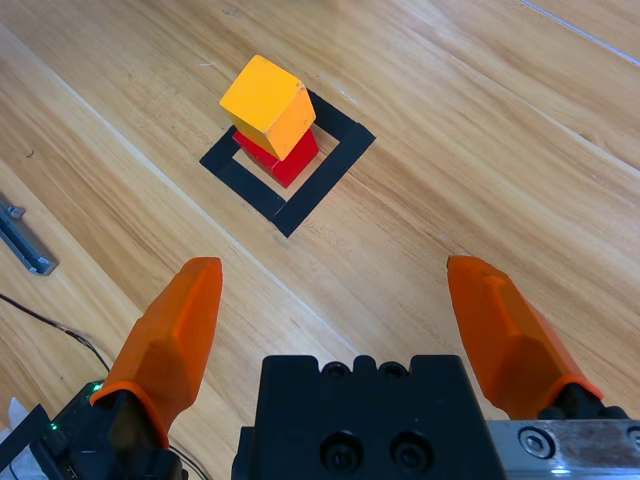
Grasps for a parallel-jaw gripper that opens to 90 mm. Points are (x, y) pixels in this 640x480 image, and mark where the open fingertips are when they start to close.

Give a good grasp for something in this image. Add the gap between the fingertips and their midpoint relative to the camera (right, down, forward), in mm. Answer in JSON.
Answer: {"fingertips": [[239, 165], [308, 74]], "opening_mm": 77, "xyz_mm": [-30, -86, 260]}

